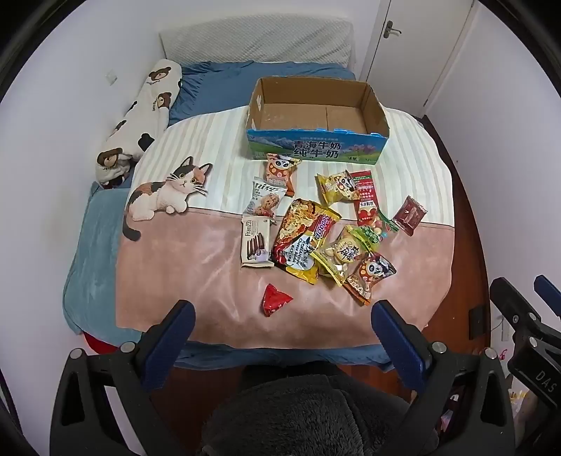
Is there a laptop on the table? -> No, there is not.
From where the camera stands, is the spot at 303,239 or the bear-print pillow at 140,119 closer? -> the spot at 303,239
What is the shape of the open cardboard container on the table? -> Rectangular
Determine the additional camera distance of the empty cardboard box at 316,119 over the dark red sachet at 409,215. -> 97 mm
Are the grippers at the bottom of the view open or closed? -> They appear to be open.
